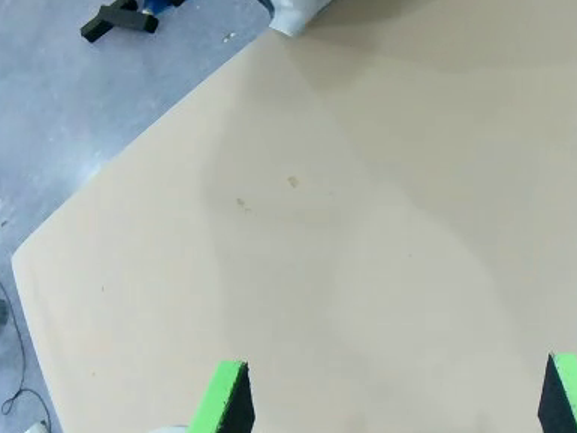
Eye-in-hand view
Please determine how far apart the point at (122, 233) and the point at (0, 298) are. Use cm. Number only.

169

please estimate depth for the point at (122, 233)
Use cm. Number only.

59

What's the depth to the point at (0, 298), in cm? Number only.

195

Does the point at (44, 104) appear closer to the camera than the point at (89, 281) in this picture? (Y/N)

N.

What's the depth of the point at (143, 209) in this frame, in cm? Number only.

59

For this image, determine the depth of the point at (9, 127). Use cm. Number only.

233

